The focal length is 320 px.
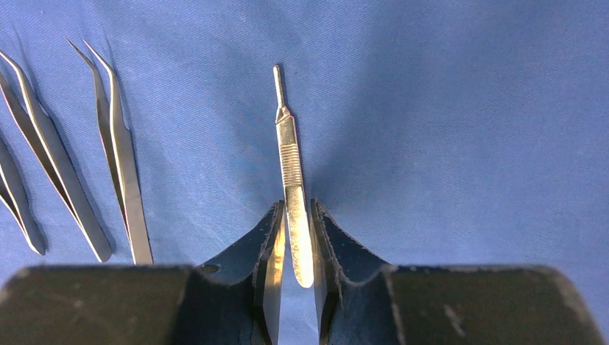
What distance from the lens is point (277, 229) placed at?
0.11 meters

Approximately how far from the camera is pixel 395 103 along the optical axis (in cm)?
12.8

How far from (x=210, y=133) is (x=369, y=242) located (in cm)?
9.4

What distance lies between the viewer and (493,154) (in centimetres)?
13.6

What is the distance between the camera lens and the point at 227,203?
0.16m

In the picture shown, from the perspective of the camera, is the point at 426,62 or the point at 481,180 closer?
the point at 426,62

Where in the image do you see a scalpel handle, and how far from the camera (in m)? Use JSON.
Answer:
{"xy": [290, 164], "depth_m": 0.143}

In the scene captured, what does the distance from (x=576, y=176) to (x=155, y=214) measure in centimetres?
19.8

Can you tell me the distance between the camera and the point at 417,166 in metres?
0.14

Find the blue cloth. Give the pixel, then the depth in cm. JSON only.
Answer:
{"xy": [469, 105], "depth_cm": 12.7}

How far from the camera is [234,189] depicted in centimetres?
15.3

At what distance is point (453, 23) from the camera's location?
4.47 inches

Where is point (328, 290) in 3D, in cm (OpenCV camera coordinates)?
(0.5, 2.6, 7.0)

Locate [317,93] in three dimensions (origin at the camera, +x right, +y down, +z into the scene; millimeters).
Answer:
(5, -32, 129)

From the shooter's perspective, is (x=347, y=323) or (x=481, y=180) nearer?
(x=347, y=323)

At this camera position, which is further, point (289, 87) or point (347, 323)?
point (289, 87)

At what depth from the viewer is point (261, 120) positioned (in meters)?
0.14

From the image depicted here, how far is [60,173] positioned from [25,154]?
21 millimetres

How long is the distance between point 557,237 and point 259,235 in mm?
147
